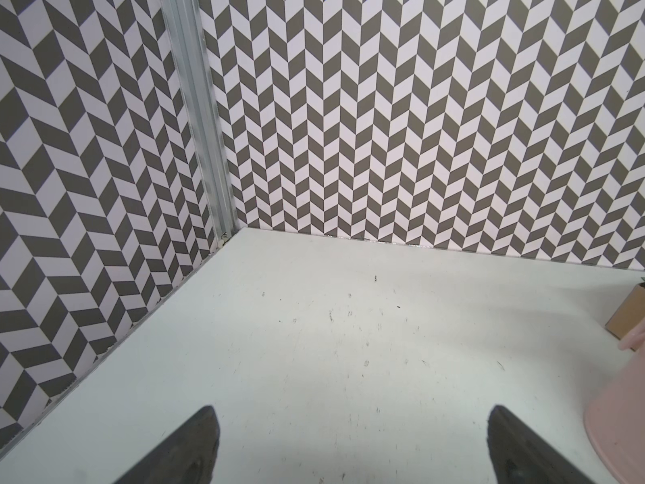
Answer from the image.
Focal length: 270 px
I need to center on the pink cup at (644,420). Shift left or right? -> right
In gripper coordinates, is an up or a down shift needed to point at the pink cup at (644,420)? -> The gripper should go down.
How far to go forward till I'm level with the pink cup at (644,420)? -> 53 millimeters more.
